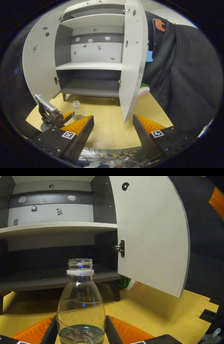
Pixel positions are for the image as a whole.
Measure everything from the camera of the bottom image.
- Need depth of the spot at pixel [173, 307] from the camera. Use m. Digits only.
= 0.405
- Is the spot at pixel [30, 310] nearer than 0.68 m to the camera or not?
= Yes.
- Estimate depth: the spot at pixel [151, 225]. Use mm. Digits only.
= 269
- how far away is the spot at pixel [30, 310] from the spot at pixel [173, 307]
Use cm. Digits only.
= 58.3
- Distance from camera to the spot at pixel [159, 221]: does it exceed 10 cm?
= Yes.
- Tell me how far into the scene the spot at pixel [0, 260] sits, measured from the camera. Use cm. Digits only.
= 28.3
